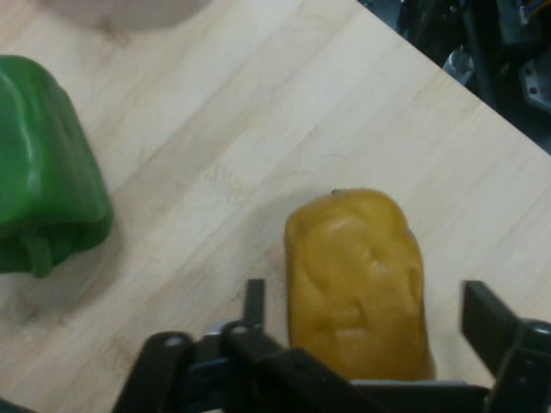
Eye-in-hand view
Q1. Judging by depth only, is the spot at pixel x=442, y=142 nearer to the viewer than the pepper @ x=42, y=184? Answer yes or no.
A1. No.

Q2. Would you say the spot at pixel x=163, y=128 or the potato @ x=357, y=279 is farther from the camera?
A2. Of the spot at pixel x=163, y=128 and the potato @ x=357, y=279, the more remote from the camera is the spot at pixel x=163, y=128.

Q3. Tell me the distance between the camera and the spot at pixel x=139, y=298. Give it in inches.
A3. The camera is separated from the spot at pixel x=139, y=298 by 9.5 in.

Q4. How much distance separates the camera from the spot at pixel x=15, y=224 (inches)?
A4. From the lens, the spot at pixel x=15, y=224 is about 7.5 in away.

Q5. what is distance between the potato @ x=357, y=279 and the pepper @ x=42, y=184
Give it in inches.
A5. The Euclidean distance from the potato @ x=357, y=279 to the pepper @ x=42, y=184 measures 4.7 in.

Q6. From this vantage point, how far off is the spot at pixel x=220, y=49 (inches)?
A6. Along the camera's viewing axis, the spot at pixel x=220, y=49 is 10.3 in out.

